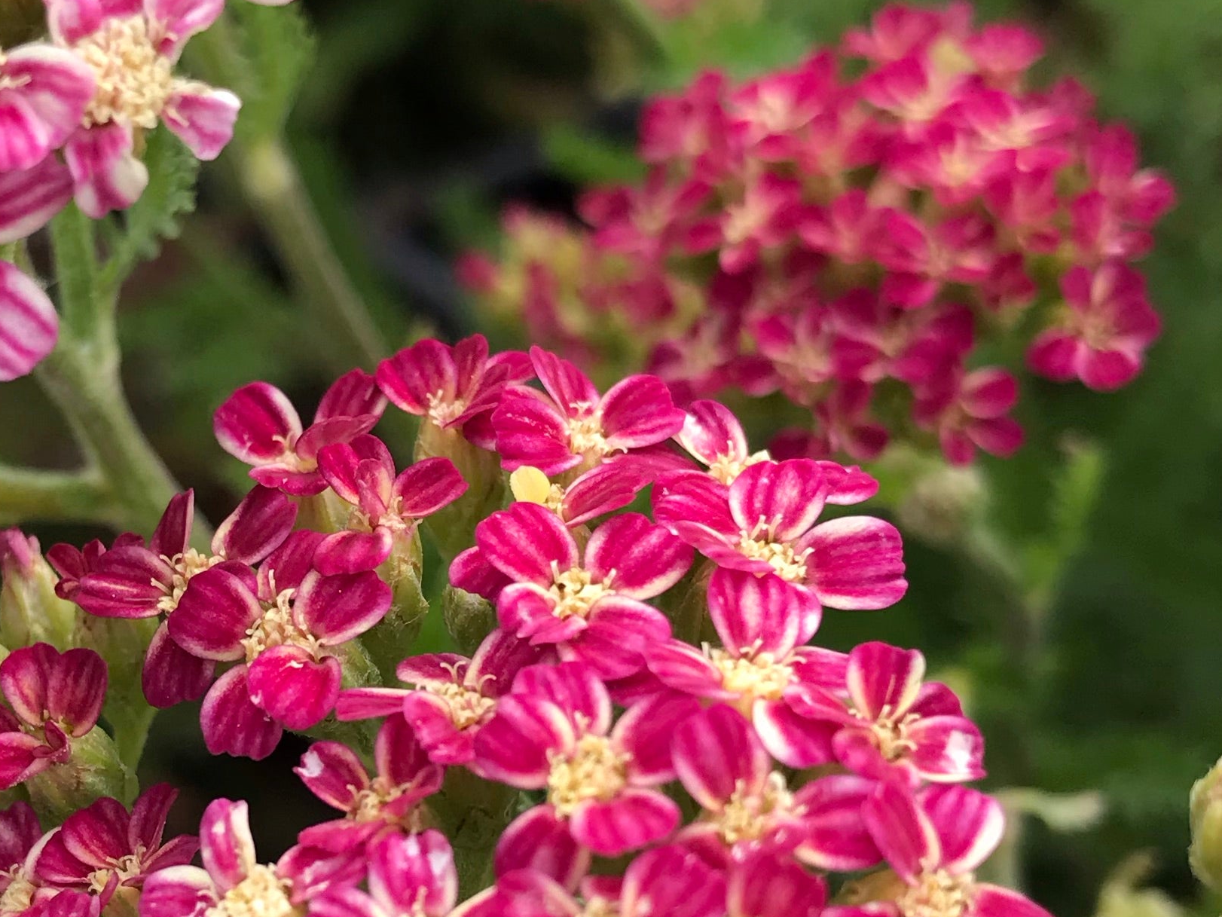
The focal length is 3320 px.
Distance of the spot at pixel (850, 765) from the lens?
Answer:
Relative to the camera, the spot at pixel (850, 765) sits at a depth of 15.1 centimeters.
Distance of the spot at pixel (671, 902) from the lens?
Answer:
Relative to the camera, the spot at pixel (671, 902) sits at a depth of 14.4 centimeters.
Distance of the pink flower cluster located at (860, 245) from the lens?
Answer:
Relative to the camera, the pink flower cluster located at (860, 245) sits at a depth of 20.2 centimeters.
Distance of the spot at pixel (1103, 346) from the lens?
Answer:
Relative to the camera, the spot at pixel (1103, 346) sits at a depth of 20.6 centimeters.
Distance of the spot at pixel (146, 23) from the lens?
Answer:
Relative to the camera, the spot at pixel (146, 23) sits at a depth of 16.1 centimeters.
